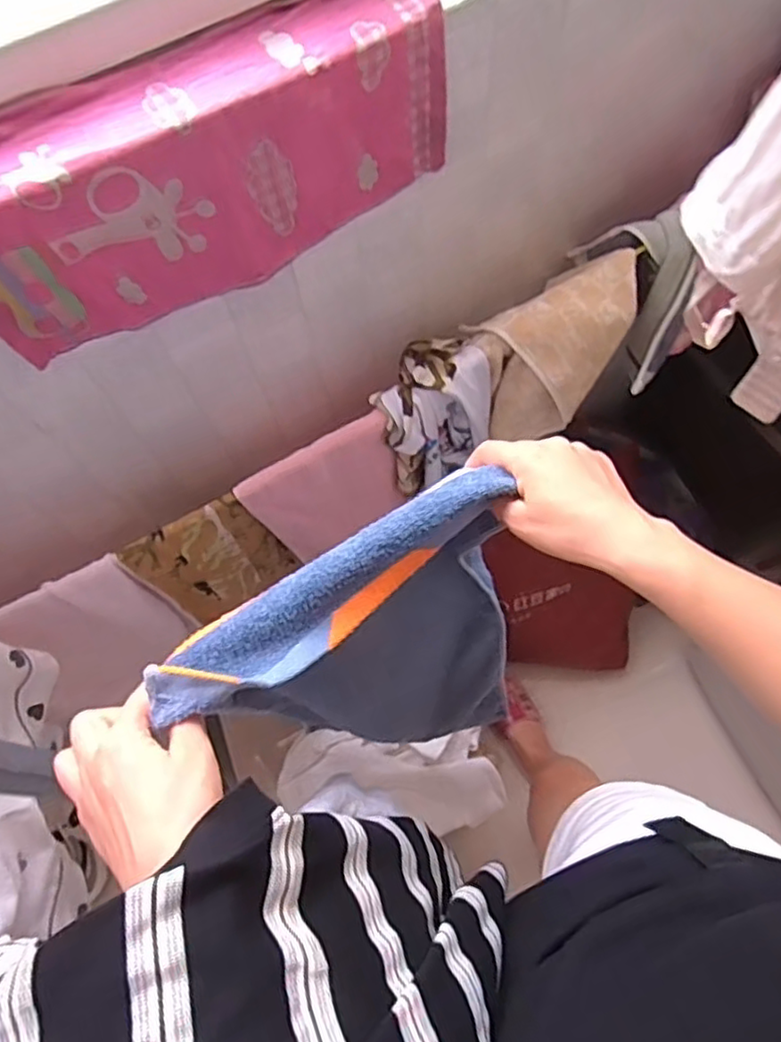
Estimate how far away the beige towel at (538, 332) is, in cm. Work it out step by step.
Endpoints: (474, 341), (637, 252)
Actual size: about 23.0 cm
Apparent size = sqrt((637 - 474)^2 + (341 - 252)^2) = 186 px
Focal length: about 660 px
Distance from the camera = focal length * actual size / apparent size = 660 * 23.0 / 186 = 81.6 cm
